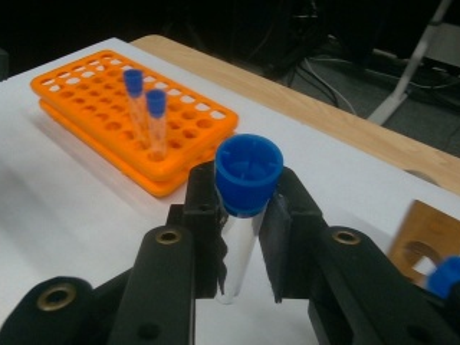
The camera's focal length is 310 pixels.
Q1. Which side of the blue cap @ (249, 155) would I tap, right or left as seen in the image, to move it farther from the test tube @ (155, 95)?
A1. Left.

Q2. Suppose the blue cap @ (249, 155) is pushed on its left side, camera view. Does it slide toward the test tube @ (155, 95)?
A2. No.

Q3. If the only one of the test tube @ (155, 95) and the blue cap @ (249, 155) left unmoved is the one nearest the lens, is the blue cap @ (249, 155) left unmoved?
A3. Yes.

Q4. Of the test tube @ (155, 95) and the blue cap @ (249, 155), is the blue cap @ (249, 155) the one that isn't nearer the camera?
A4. No.

